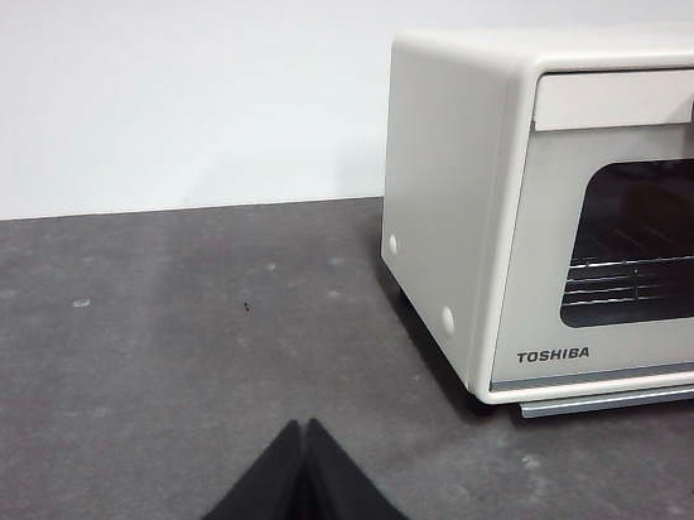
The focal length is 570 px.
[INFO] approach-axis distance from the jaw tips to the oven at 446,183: 23.0 cm
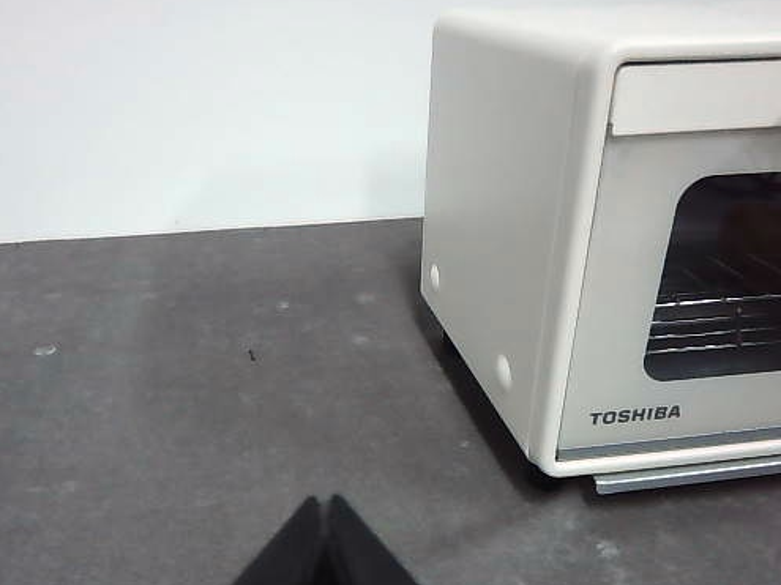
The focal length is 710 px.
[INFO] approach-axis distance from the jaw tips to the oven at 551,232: 17.6 cm
